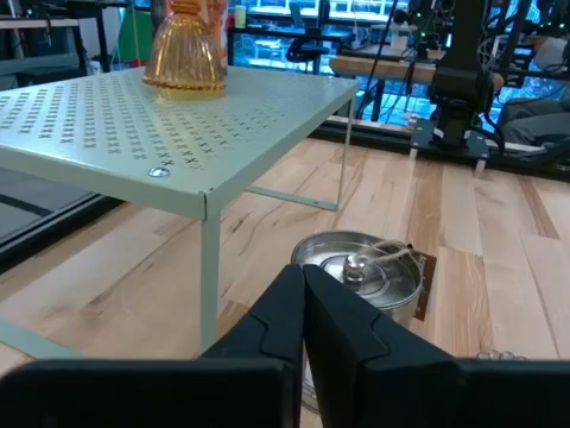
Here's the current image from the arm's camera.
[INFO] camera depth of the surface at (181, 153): 186 millimetres.
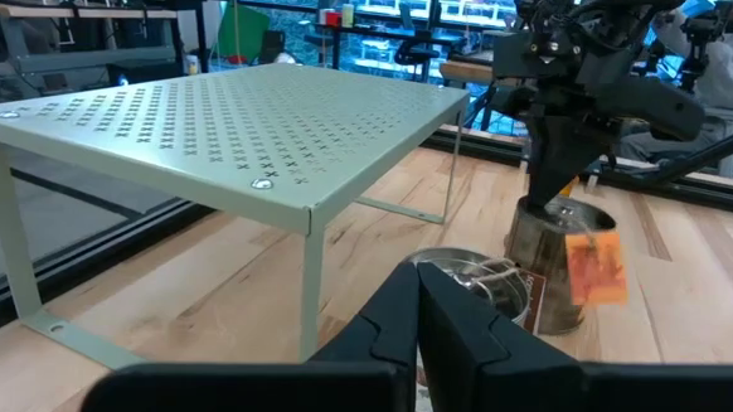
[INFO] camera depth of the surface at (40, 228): 1906 millimetres.
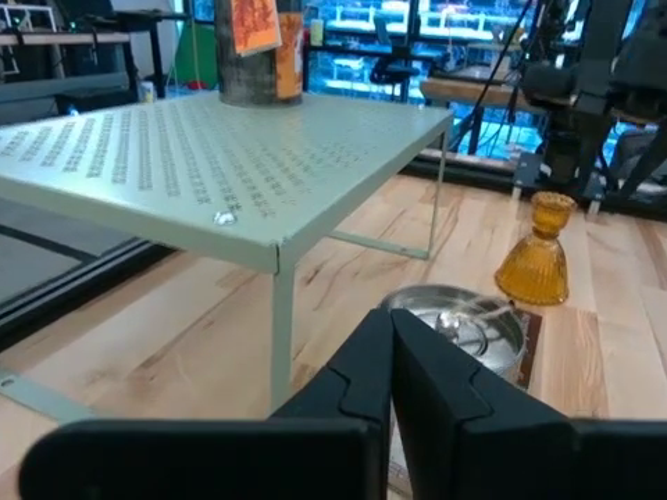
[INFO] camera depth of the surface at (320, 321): 370 millimetres.
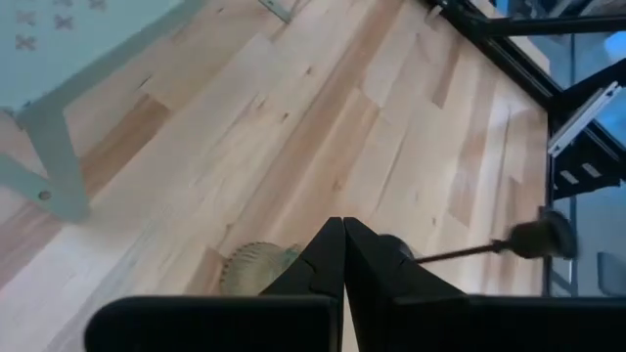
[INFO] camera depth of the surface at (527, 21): 538 millimetres.
